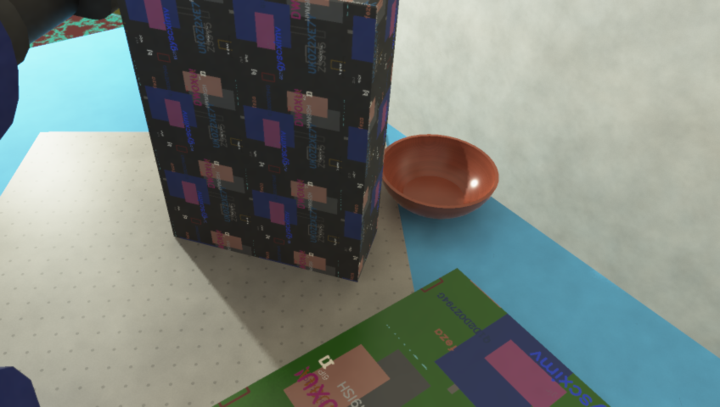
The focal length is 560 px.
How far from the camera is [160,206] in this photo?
50.0 cm

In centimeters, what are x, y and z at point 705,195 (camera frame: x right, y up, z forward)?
(43.7, 1.0, 70.7)

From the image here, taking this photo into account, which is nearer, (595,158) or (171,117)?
(171,117)

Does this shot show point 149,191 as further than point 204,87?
Yes

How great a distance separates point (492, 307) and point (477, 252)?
76mm

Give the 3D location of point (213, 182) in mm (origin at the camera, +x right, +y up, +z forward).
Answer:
(-109, 15, 417)

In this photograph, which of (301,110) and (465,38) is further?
(465,38)

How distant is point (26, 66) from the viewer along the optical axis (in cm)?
68.0

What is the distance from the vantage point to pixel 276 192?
405mm

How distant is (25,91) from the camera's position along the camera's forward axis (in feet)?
2.09

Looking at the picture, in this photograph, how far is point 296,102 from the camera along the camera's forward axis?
0.35 metres

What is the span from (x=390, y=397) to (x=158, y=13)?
277 millimetres

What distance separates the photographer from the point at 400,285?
445 millimetres

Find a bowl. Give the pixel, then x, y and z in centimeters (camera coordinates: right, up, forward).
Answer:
(438, 175), at (7.7, 2.7, 54.6)

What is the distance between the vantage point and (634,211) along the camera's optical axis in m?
0.80

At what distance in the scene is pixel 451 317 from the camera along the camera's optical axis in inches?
15.89

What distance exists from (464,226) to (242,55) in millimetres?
258

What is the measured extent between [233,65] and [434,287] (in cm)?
21.5
